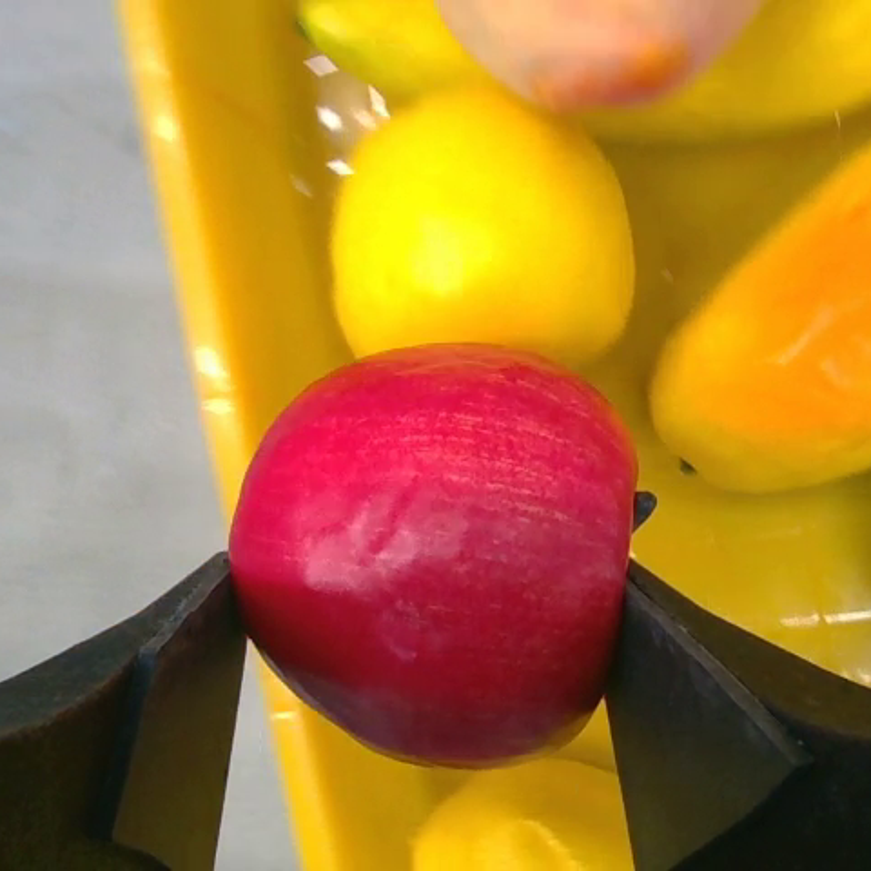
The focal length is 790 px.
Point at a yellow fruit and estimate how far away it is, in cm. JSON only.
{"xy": [479, 216], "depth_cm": 16.5}
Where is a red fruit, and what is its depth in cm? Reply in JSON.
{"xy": [432, 525], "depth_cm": 11.4}
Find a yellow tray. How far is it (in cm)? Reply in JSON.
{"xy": [779, 561], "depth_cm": 23.0}
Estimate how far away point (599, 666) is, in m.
0.12
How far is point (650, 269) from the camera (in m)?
0.23
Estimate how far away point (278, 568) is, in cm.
12.1
